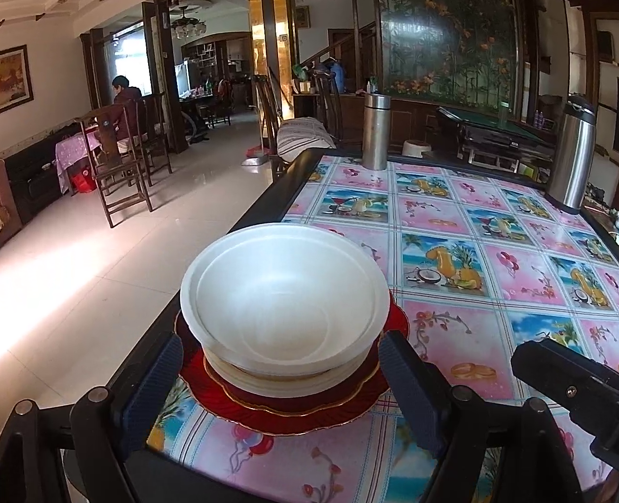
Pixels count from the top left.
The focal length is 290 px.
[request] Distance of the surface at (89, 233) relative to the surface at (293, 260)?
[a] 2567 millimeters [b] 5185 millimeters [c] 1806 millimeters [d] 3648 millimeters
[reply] a
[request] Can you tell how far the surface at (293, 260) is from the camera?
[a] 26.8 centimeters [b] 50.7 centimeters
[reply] a
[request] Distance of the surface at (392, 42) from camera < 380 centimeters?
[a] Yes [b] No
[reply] a
